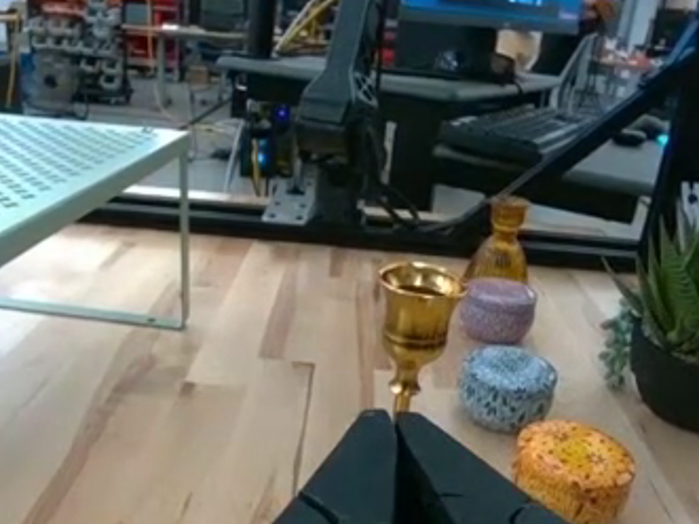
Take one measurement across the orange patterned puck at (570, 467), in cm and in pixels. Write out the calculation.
Real span ≈ 6.1 cm
Edges: (521, 436), (624, 501)
Span in pixels = √((624 - 521)² + (501 - 436)²) = 122 px
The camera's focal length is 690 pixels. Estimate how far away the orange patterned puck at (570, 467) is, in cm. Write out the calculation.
Depth = focal length · real span / span in pixels = 690 · 6.1 / 122 = 34.5 cm
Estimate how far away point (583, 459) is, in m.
0.36
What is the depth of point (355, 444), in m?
0.09
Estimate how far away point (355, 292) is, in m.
0.64
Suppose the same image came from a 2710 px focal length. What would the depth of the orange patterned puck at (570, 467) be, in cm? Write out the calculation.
Depth = focal length · real span / span in pixels = 2710 · 6.1 / 122 = 135.5 cm
